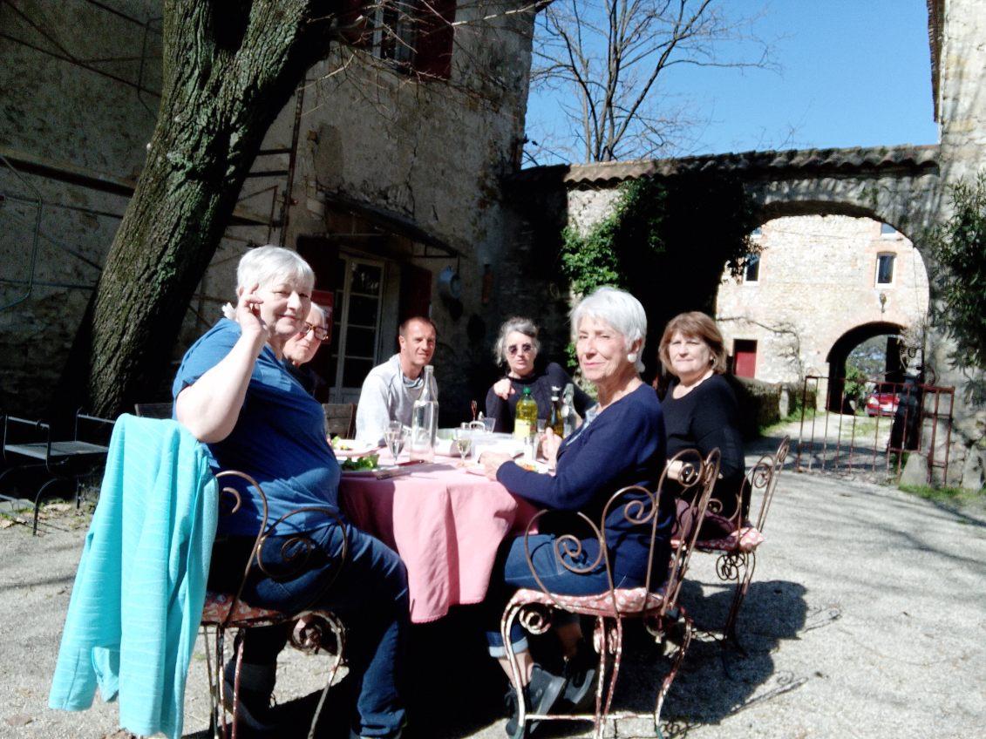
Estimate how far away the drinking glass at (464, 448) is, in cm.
304.3
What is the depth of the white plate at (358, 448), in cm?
306.7
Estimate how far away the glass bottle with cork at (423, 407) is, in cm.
314.3
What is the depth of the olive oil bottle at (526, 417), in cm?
366.2
